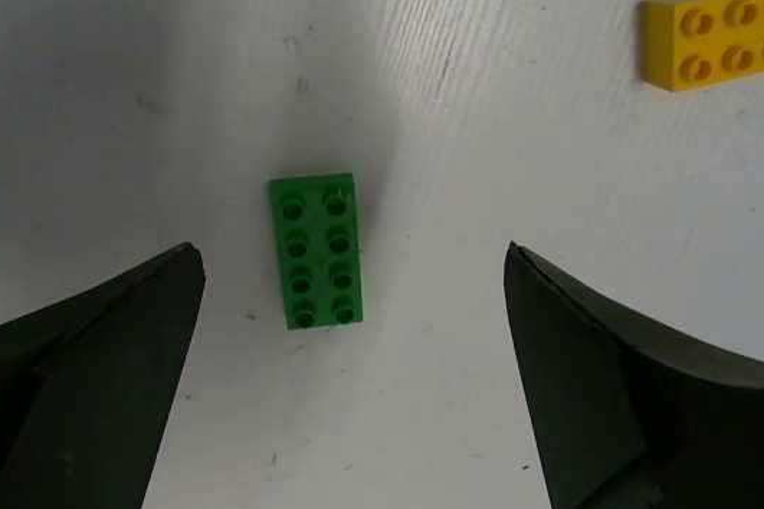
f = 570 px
### For a grab at the centre of this view, which way would the grab be too far relative to the yellow brick near 710,35, right or left?
left

### After img = np.flipud(img), which side of the yellow brick near 710,35 is the green brick near 315,233 on, left or right?
left

